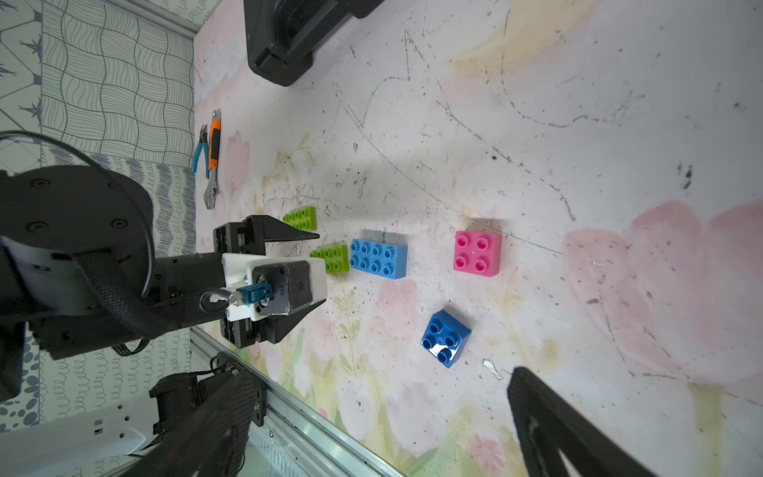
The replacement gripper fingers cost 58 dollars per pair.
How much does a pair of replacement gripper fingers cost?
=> A pair of replacement gripper fingers costs 58 dollars.
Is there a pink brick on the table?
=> Yes, there is.
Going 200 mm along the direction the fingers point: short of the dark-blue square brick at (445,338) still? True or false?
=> False.
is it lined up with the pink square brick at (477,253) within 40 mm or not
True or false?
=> False.
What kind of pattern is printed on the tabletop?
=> Faded flowers
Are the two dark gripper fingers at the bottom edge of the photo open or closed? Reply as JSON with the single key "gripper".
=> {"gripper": "open"}
